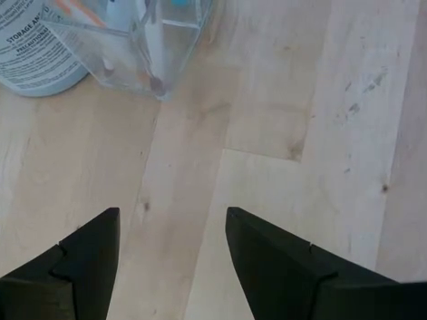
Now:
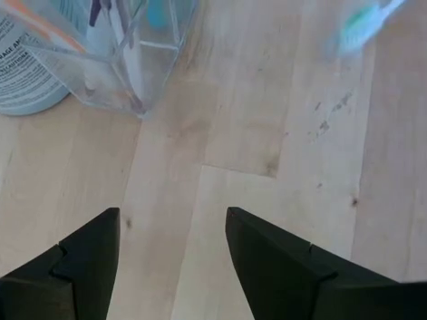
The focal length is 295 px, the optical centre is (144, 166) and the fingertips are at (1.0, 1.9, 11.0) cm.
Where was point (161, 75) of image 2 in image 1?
[182, 55]
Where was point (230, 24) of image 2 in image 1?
[256, 1]
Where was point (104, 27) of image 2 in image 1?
[125, 2]
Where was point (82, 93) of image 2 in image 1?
[100, 74]
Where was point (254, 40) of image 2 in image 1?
[281, 16]
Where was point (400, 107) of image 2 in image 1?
out of view
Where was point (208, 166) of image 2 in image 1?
[230, 149]
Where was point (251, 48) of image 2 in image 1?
[278, 25]
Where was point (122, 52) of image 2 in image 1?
[144, 28]
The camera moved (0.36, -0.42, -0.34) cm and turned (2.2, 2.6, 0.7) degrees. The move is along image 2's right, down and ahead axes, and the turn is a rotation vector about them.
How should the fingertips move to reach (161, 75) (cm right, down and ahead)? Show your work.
Match in image 1: (182, 55)
Lens distortion: small
With the camera's turn undone = (182, 55) rotated by (-2.2, -2.6, -0.7) degrees = (167, 68)
Shift in y = 68 - 75 = -7 px, too small to triangulate
Depth by eye ≈ 21.2 cm
Right of the camera = (x - centre x) × depth / focal length = (161 - 144) × 21.2 / 295 = 1.2 cm
Down from the camera = (y - centre y) × depth / focal length = (75 - 166) × 21.2 / 295 = -6.5 cm
Offset = (right, down, depth) - fingertips = (1.2, -6.5, 21.2) - (1.0, 1.9, 11.0) = (0.2, -8.4, 10.2) cm
Between the fingers? no
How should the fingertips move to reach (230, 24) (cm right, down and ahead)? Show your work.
Match in image 1: (256, 1)
Lens distortion: small
With the camera's turn undone = (256, 1) rotated by (-2.2, -2.6, -0.7) degrees = (237, 17)
Shift in x = 237 - 230 = 7 px, too small to triangulate
Depth by eye ≈ 20.9 cm
Right of the camera = (x - centre x) × depth / focal length = (230 - 144) × 20.9 / 295 = 6.1 cm
Down from the camera = (y - centre y) × depth / focal length = (24 - 166) × 20.9 / 295 = -10.1 cm
Offset = (right, down, depth) - fingertips = (6.1, -10.1, 20.9) - (1.0, 1.9, 11.0) = (5.1, -12.0, 9.9) cm
Between the fingers? no
